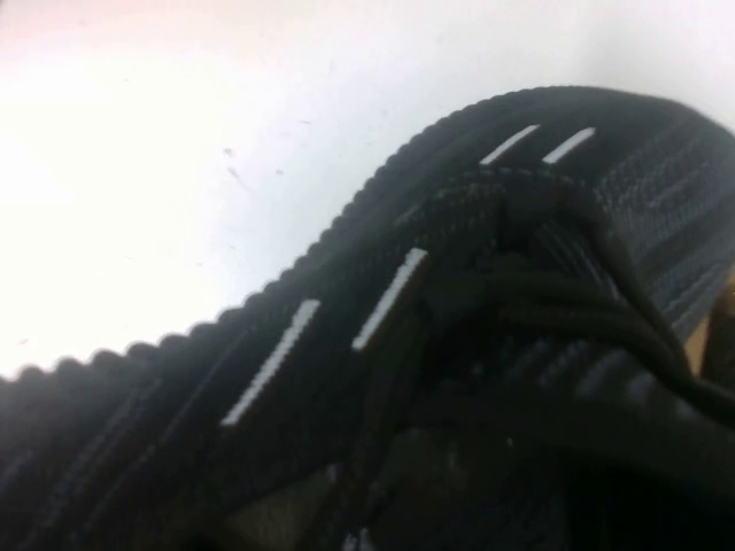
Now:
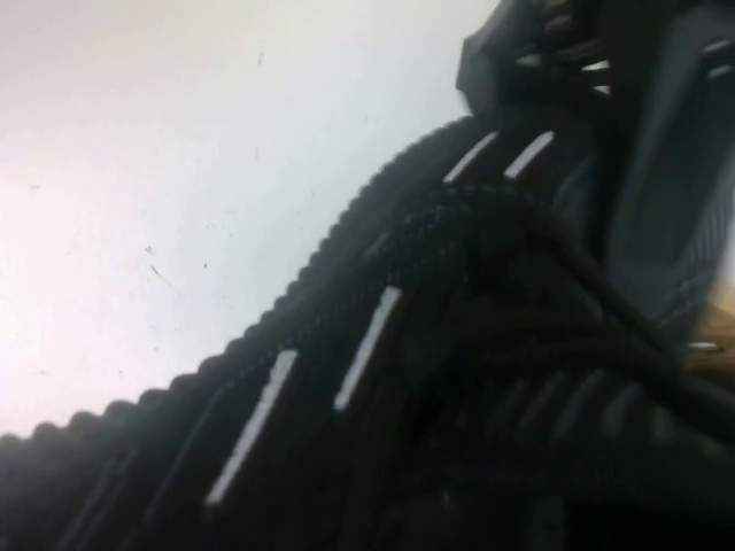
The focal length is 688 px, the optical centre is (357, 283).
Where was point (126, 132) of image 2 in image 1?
[213, 33]
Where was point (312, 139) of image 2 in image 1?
[388, 56]
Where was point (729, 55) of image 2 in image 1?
out of view
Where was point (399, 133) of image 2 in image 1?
[472, 57]
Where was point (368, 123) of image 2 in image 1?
[442, 44]
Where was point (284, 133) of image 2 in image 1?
[361, 48]
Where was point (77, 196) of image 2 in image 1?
[165, 93]
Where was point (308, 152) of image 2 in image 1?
[383, 68]
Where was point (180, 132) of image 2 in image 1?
[263, 38]
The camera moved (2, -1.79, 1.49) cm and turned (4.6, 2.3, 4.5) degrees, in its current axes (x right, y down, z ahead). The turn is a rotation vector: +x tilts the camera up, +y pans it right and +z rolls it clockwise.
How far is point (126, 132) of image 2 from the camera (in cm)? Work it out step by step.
Same point in image 1: (213, 33)
Lens distortion: small
Without the rotation = (213, 33) rotated by (-4.6, -2.3, -4.5) degrees = (171, 105)
Disparity in x = 171 − 126 = 45 px
Pixels from centre = 171 − 357 = -186 px
Depth = (focal length × move right − pixels from centre × move ahead) ÷ disparity = (688 × 2 − (-186) × 1.49) ÷ 45 = (1376 − (-277.14)) ÷ 45 = 1653.14 ÷ 45 = 36.7 cm
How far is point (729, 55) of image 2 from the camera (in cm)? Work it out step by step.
Same point in image 1: out of view, so can't triangulate
Depth by eye ≈ 17.0 cm
